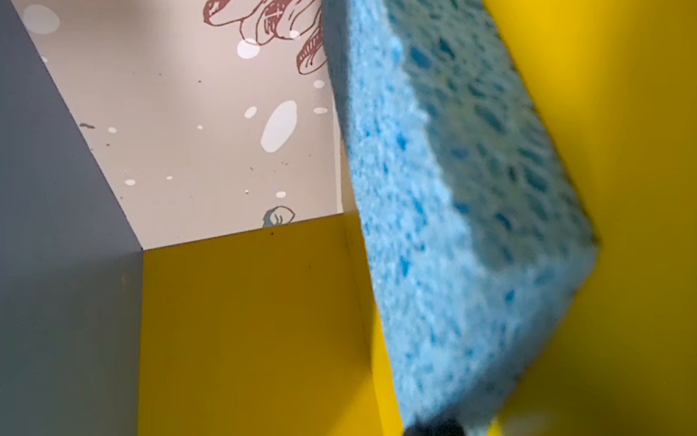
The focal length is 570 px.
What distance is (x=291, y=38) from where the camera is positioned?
464 mm

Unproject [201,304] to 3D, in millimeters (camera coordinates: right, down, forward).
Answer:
(-81, 43, 354)

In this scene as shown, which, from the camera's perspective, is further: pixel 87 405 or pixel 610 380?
pixel 87 405

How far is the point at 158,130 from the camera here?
1.726ft

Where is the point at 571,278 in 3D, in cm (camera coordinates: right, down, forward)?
(2.6, 0.6, 6.3)

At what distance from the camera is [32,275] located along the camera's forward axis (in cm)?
21.9

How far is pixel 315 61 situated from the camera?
48.6 cm

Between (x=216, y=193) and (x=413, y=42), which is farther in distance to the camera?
(x=216, y=193)

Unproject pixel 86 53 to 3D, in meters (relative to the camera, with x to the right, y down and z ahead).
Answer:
(-0.196, -0.120, 0.457)

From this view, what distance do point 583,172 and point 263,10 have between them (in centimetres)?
41.9

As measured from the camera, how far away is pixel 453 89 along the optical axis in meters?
0.070

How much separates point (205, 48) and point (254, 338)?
0.760 feet

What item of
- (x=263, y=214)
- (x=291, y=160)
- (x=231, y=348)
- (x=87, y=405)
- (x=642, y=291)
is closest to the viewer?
(x=642, y=291)

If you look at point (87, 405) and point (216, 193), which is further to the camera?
point (216, 193)

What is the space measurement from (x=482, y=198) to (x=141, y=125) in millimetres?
502

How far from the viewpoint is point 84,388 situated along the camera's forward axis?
10.18 inches

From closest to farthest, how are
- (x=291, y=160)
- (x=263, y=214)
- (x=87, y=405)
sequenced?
(x=87, y=405) < (x=291, y=160) < (x=263, y=214)

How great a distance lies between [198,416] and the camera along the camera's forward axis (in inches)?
12.82

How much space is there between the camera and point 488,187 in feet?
0.206

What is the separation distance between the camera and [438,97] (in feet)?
0.226

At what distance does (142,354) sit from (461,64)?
30.7cm

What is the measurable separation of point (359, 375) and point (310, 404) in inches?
1.14

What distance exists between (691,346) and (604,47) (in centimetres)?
2.7
